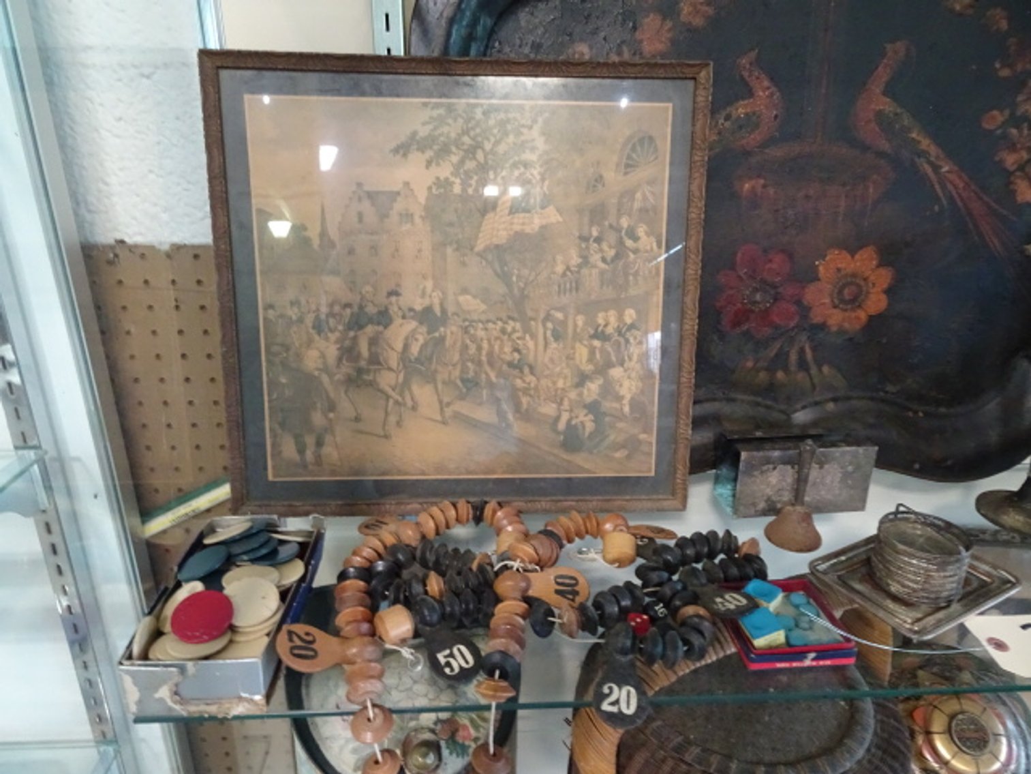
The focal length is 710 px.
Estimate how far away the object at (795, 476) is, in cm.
70.0
